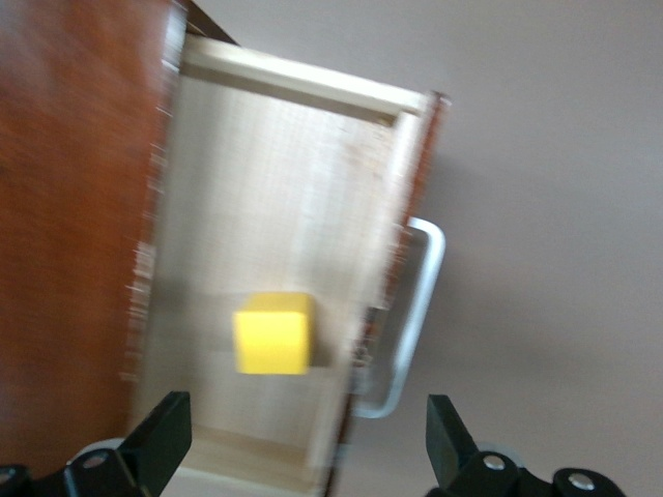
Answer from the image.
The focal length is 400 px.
What's the spacing between the jaw tips and the yellow block at column 272, row 323?
Answer: About 5.2 inches.
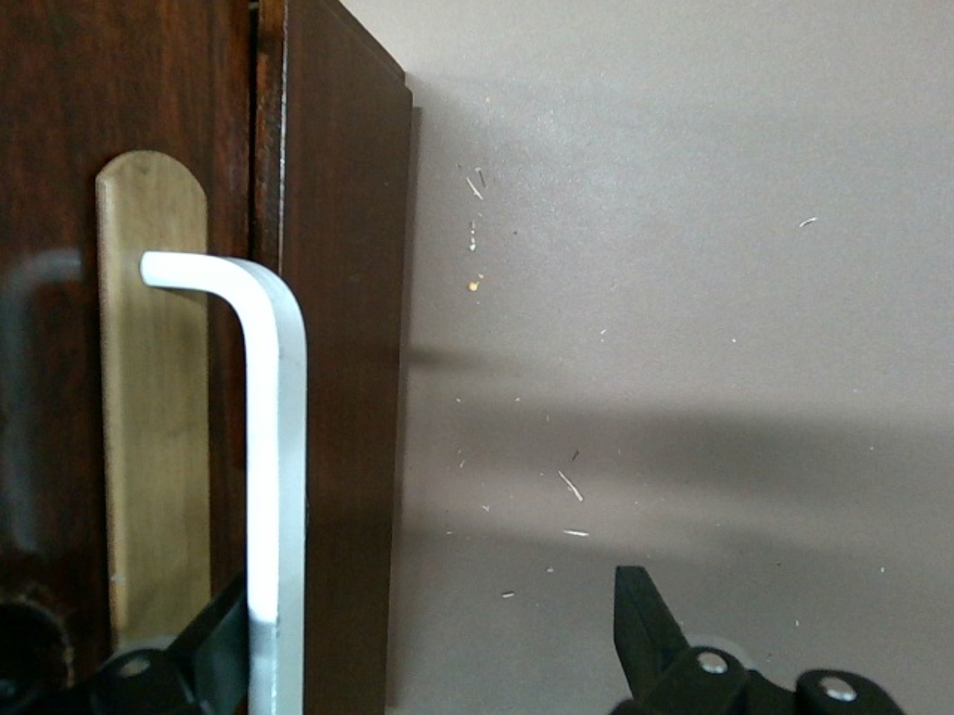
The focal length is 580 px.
What's the spacing between the jaw tips and the white handle at column 263, row 301?
Answer: About 3.8 inches.
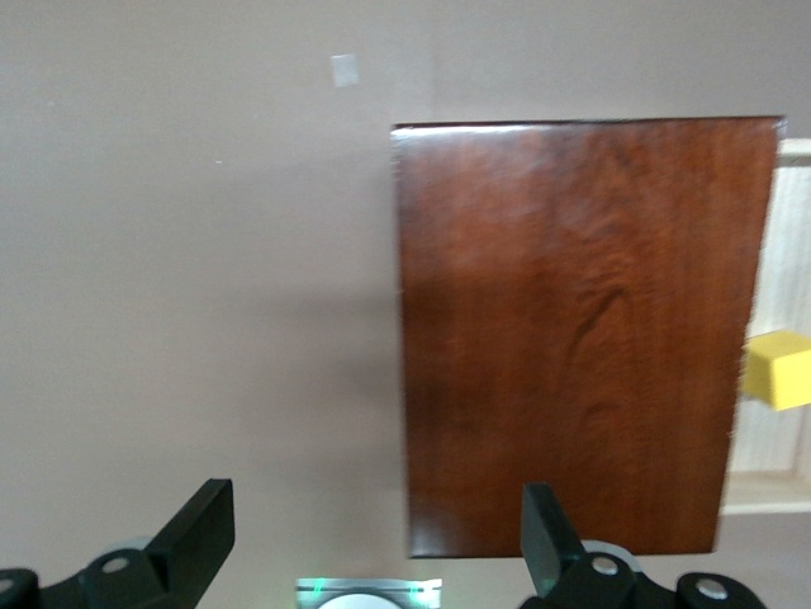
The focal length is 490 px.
What's the spacing between the jaw tips and the yellow block at column 778, row 355?
Answer: About 16.2 inches.
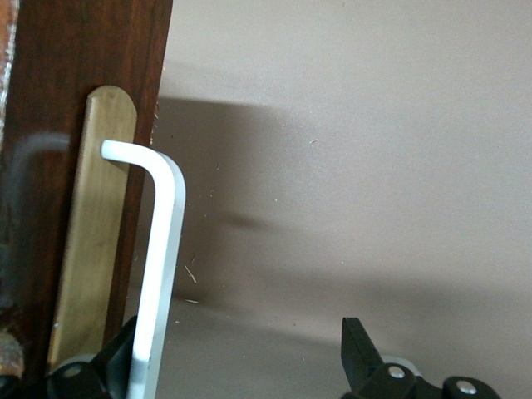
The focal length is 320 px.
What's the spacing between the jaw tips and the white handle at column 169, row 207?
Answer: About 3.3 inches.
